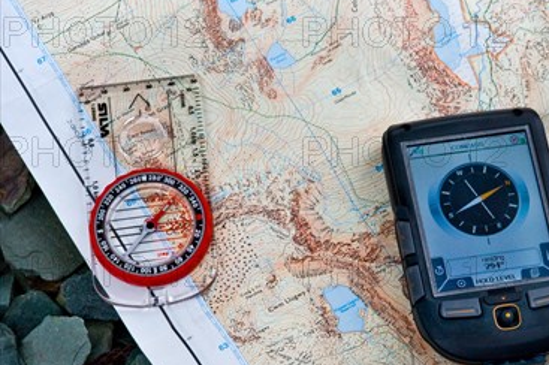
1. How far off is the compass ruler scale @ <148, 189> from the point at <489, 145>? [cm]
17.3 cm
2. How far off is the gps unit from whoever took this picture? [cm]
83.1 cm
3. Work out how far the point at <395, 5> is from the camera's viewpoint. [cm]
87.5 cm
4. From this vantage point, how far off is the magnetic compass @ <151, 228>? [cm]
83.3 cm
5. Can you measure the magnetic compass @ <151, 228> to the black rubber casing @ <416, 265>? [cm]
13.5 cm
